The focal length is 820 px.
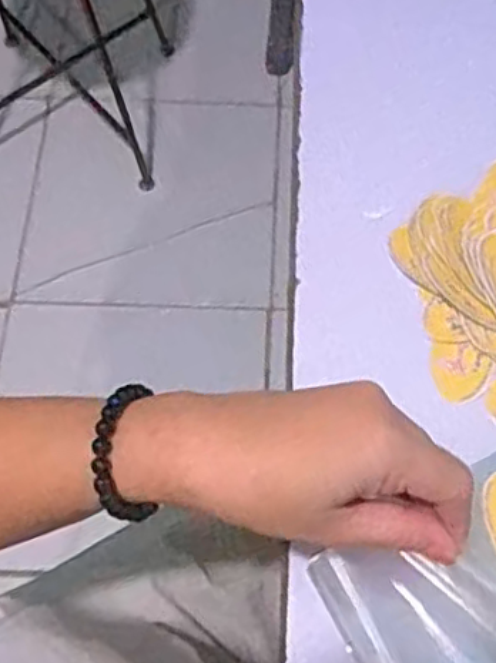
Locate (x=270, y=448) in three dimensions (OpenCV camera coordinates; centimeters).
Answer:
(1.0, 4.6, 32.8)

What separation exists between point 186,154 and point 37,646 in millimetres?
1225

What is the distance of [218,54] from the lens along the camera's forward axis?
1.50m

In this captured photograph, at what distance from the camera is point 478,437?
44.8cm

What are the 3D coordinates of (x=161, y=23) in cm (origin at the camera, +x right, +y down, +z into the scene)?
(-15.9, -57.8, 152.7)

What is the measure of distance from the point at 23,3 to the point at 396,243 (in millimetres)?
1412

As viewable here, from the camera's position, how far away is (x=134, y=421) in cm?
34.4

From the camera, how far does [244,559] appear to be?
598mm

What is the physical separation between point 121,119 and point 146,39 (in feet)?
0.55

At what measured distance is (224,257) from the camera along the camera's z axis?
1333 mm

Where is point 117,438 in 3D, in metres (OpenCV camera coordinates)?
(-0.052, 0.043, 0.342)

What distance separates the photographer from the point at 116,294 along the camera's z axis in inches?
52.91

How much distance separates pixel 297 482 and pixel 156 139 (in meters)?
1.21

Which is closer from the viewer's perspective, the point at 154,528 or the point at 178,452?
the point at 178,452

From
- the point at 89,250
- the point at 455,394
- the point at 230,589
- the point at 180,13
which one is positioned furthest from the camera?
the point at 180,13

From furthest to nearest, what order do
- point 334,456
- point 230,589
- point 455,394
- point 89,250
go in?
point 89,250
point 230,589
point 455,394
point 334,456

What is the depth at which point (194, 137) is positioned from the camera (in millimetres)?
1452

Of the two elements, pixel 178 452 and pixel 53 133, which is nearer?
pixel 178 452

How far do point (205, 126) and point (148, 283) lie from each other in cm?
32.3

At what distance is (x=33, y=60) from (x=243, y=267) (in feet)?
2.10

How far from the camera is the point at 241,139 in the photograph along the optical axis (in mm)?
1441

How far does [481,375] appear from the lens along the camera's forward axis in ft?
1.51

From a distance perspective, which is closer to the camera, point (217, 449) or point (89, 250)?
point (217, 449)
